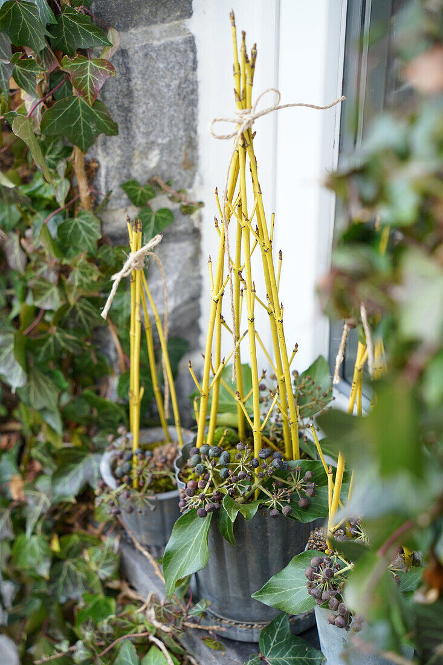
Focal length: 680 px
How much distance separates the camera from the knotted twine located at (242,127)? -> 0.493 metres.
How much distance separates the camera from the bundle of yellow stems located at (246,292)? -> 0.544 metres.
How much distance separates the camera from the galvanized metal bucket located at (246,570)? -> 0.594 metres.
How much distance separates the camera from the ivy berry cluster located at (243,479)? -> 0.562 metres.
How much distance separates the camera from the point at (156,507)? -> 0.679 metres.
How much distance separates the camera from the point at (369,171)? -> 0.363 metres.
